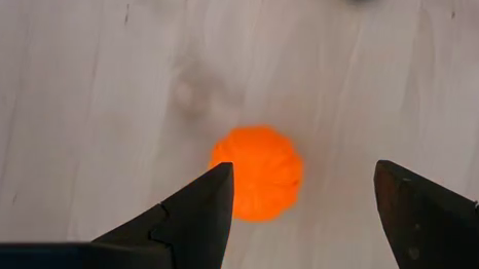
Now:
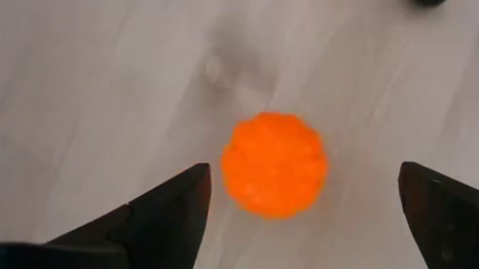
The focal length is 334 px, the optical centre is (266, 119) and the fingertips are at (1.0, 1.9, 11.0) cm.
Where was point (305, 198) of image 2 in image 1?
[285, 201]
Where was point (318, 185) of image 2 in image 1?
[296, 185]
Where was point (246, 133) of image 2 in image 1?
[224, 150]
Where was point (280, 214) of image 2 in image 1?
[266, 218]
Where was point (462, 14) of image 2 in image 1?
out of view
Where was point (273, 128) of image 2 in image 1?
[247, 142]
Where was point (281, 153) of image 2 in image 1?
[256, 164]
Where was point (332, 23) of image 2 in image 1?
[283, 28]
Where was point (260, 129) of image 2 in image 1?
[236, 145]
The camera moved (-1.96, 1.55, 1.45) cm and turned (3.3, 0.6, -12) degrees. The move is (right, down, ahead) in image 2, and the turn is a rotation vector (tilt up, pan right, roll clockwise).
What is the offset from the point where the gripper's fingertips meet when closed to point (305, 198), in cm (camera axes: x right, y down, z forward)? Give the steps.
In image 1: (285, 201)
Lens distortion: small
With the camera's turn undone = (285, 201) rotated by (-3.3, -0.6, 12) degrees = (262, 223)
Parallax in x = 262 - 305 = -43 px
Pixels from centre = 262 - 266 = -4 px
Depth = (focal length × move right - pixels from centre × move ahead) / parallax = (334 × (-1.96) - (-4) × 1.45) / (-43) = (-654.64 - (-5.8)) / (-43) = -648.84 / (-43) = 15.1 cm
Right of the camera = (x - centre x) × depth / focal length = (305 - 266) × 15.1 / 334 = 1.8 cm
Down from the camera = (y - centre y) × depth / focal length = (198 - 119) × 15.1 / 334 = 3.6 cm
Offset = (right, down, depth) - fingertips = (1.8, 3.6, 15.1) - (1.0, 1.9, 11.0) = (0.8, 1.7, 4.1) cm
Between the fingers? no
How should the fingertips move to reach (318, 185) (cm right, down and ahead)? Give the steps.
In image 1: (296, 185)
Lens distortion: small
With the camera's turn undone = (296, 185) rotated by (-3.3, -0.6, 12) degrees = (276, 210)
Parallax in x = 276 - 318 = -42 px
Pixels from centre = 276 - 266 = 10 px
Depth = (focal length × move right - pixels from centre × move ahead) / parallax = (334 × (-1.96) - 10 × 1.45) / (-42) = (-654.64 - 14.5) / (-42) = -669.14 / (-42) = 15.9 cm
Right of the camera = (x - centre x) × depth / focal length = (318 - 266) × 15.9 / 334 = 2.5 cm
Down from the camera = (y - centre y) × depth / focal length = (185 - 119) × 15.9 / 334 = 3.1 cm
Offset = (right, down, depth) - fingertips = (2.5, 3.1, 15.9) - (1.0, 1.9, 11.0) = (1.5, 1.2, 4.9) cm
Between the fingers? no
